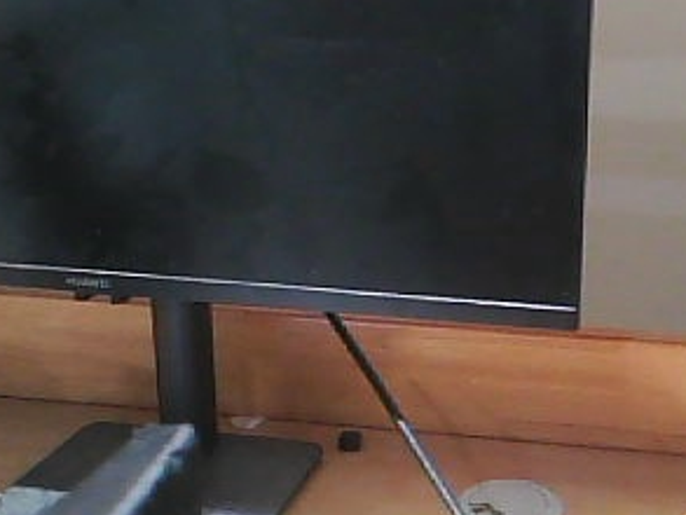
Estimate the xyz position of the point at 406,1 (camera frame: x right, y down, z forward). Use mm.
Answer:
(31, -128, 575)

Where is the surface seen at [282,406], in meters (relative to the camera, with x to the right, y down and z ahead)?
(-0.043, 0.109, 0.870)

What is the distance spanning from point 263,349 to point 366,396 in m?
0.082

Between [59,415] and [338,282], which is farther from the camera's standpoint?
[59,415]

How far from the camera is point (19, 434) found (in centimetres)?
86.9

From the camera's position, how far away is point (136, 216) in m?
0.652

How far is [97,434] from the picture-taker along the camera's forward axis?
2.792 ft

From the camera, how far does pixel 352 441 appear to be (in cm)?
82.7

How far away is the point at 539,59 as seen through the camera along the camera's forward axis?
56.2cm

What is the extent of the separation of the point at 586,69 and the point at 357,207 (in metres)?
0.140

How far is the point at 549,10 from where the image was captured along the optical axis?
21.84 inches

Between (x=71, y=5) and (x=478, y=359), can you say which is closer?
(x=71, y=5)

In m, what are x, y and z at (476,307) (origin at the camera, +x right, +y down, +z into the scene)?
(0.070, 0.027, 0.604)

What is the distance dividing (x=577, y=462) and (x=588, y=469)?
0.013 metres

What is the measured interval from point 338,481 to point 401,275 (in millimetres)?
218

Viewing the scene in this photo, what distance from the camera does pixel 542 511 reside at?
730 mm

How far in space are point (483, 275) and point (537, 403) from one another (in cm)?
24.2

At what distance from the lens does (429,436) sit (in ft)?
2.736

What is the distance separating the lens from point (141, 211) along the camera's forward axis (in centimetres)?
65.1

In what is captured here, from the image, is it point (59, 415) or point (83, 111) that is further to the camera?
point (59, 415)

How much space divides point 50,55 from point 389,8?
0.620 ft
